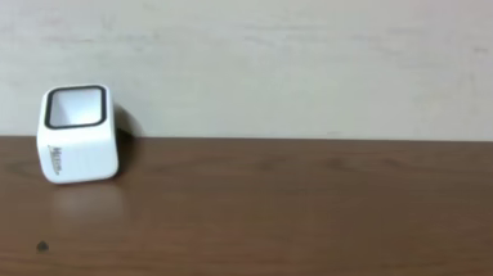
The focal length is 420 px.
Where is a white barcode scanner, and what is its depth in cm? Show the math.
Pixel: (77, 132)
Edge pixels: (36, 138), (114, 130)
Apparent span = sqrt((114 - 36)**2 + (138 - 130)**2) = 78 px
Physical span ~ 8.6 cm
Distance = focal length * physical span / apparent span = 420 * 8.6 / 78 = 46.3 cm
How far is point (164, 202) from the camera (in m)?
0.457
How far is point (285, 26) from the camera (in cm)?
51.7
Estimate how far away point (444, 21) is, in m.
0.500
